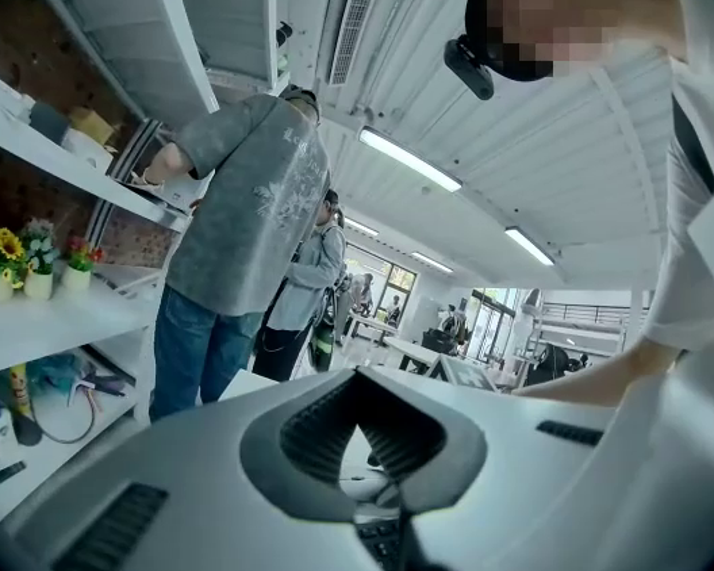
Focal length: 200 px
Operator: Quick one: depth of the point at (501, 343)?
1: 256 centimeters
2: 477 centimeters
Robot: 2
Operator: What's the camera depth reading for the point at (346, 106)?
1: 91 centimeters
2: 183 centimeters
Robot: 2
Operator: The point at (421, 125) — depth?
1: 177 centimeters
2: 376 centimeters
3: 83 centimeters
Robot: 1
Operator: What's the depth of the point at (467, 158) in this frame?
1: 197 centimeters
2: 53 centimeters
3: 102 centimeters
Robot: 1
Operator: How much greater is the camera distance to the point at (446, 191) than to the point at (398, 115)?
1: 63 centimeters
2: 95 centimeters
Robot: 2
